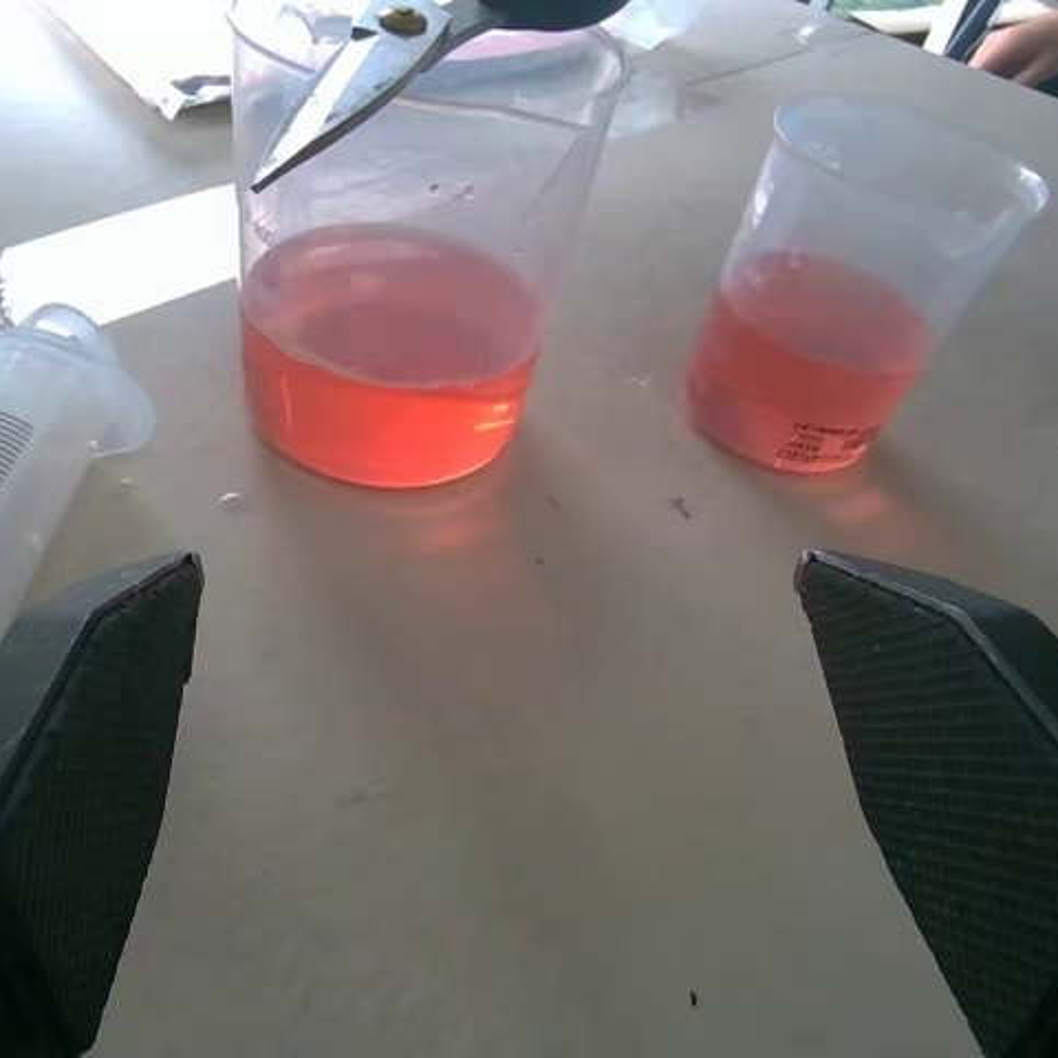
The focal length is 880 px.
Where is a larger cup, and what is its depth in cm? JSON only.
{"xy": [810, 325], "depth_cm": 23.1}
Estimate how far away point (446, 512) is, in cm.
23.2
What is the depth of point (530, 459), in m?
0.252
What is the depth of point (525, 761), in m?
0.182
